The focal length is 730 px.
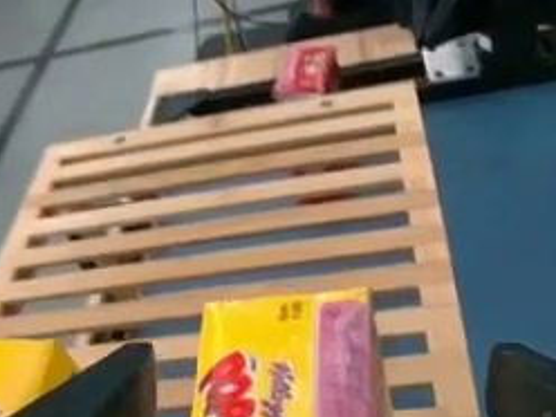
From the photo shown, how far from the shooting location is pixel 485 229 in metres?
0.583

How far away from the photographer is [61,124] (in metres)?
2.679

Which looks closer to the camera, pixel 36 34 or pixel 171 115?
pixel 171 115

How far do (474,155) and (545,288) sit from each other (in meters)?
0.167

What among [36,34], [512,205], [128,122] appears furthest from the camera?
[36,34]

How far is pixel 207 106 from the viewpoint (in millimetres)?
801

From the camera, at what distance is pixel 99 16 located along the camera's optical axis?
3336mm

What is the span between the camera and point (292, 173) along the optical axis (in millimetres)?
425

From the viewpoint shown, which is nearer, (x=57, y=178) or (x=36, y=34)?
(x=57, y=178)

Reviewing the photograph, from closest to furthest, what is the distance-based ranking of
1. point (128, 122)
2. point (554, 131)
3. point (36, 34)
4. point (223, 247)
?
point (223, 247)
point (554, 131)
point (128, 122)
point (36, 34)

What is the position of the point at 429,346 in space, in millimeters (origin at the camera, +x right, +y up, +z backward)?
(63, -58, -304)

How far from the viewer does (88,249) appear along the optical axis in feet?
1.330

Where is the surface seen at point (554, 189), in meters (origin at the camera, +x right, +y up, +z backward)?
(0.226, 0.015, -0.602)

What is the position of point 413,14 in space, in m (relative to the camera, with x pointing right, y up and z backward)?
(0.091, 0.130, -0.498)

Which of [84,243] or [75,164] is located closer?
[84,243]

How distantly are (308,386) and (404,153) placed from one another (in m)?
0.275

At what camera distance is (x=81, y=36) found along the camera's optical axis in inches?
126.36

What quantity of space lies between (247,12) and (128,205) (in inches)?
101.61

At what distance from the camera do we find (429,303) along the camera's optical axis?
0.322 metres

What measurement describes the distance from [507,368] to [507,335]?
16.83 inches

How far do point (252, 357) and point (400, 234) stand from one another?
21.2 cm

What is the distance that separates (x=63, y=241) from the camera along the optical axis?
426 mm

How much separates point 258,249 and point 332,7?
27.9cm
